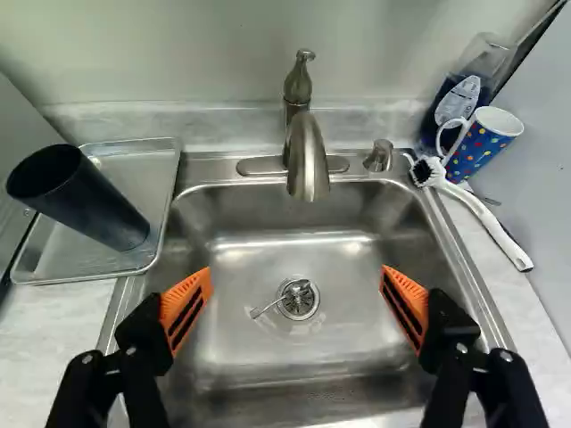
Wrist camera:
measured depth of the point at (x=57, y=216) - 0.261 m.
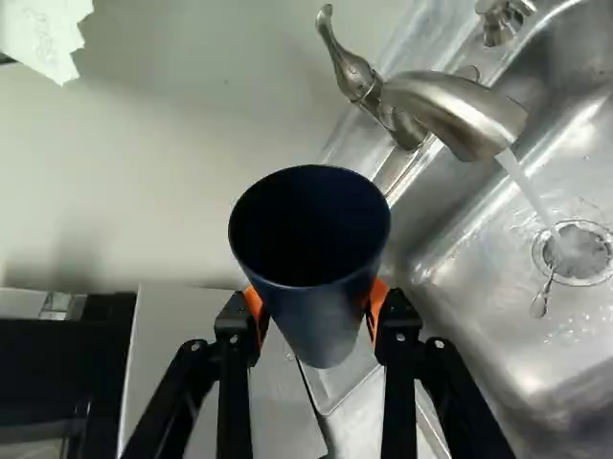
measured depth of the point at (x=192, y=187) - 0.424 m.
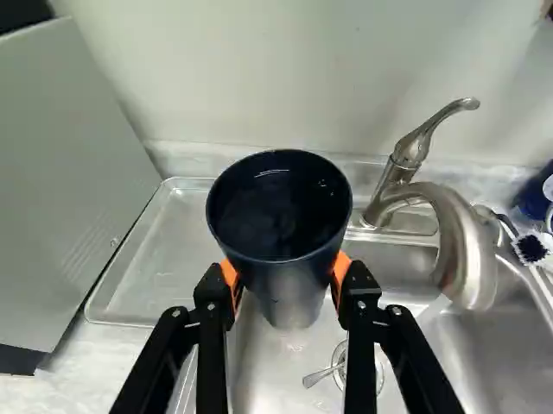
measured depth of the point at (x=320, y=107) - 0.380 m.
